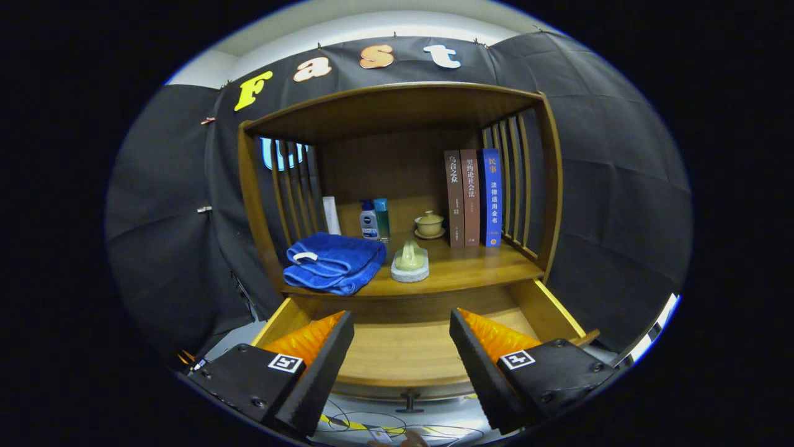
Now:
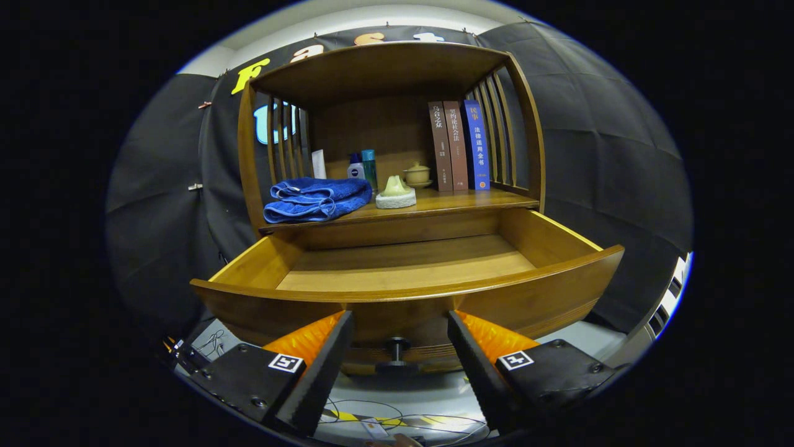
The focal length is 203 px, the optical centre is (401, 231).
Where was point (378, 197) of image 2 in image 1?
[393, 269]
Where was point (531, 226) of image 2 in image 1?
[533, 294]
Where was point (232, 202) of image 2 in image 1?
[242, 225]
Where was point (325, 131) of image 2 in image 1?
[334, 169]
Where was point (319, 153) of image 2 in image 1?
[330, 199]
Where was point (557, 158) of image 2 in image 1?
[569, 191]
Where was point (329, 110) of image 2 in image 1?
[338, 147]
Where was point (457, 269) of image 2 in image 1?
hidden
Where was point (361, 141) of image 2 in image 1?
[372, 182]
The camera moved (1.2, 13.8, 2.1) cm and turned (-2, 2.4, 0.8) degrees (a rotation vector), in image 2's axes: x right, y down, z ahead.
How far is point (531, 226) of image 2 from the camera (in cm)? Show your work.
Same point in image 1: (533, 294)
Lens distortion: too large to triangulate
Depth ~ 31.2 cm
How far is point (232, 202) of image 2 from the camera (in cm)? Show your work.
Same point in image 1: (242, 225)
Lens distortion: too large to triangulate
Depth ~ 89.4 cm
